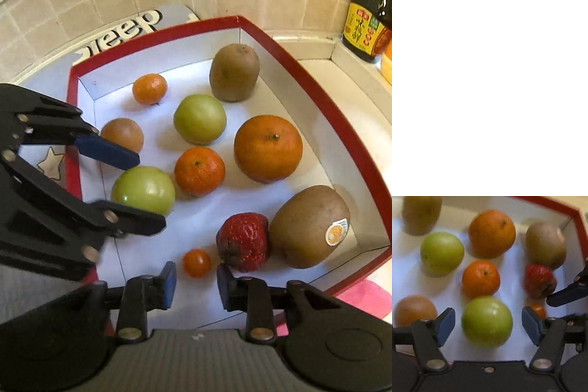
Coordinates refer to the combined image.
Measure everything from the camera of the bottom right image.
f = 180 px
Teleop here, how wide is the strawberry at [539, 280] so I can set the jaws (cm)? About 4.0 cm.
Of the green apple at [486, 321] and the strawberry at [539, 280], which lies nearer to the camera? The green apple.
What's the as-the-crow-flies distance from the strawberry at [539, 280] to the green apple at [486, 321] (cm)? About 9.2 cm.
